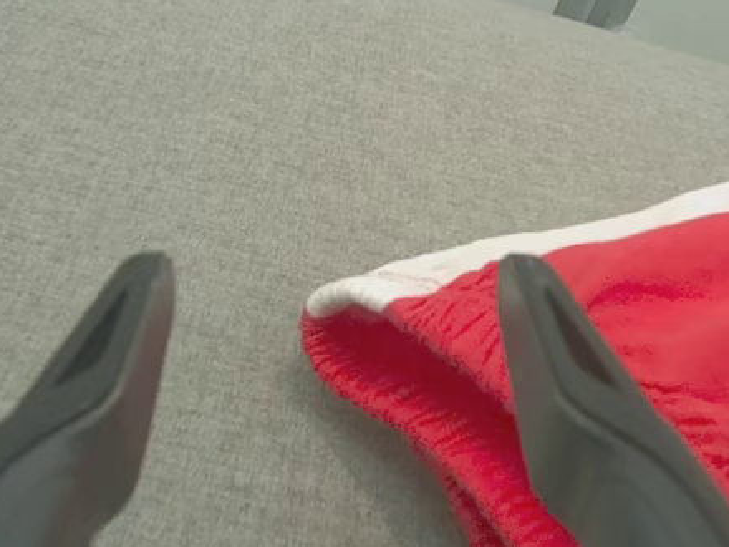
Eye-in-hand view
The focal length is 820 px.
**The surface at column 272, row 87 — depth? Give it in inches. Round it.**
11 in

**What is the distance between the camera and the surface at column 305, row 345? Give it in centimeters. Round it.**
18 cm

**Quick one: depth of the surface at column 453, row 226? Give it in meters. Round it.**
0.24 m

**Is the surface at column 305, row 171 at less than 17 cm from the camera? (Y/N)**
N

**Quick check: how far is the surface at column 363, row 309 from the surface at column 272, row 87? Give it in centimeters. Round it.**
12 cm

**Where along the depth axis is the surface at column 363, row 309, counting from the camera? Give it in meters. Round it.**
0.18 m

